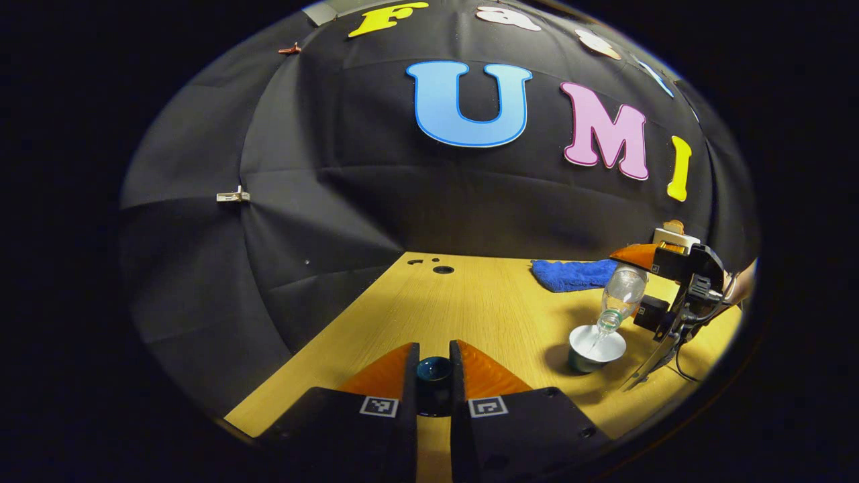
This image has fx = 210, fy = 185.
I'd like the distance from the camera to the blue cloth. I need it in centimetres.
about 43.9 cm
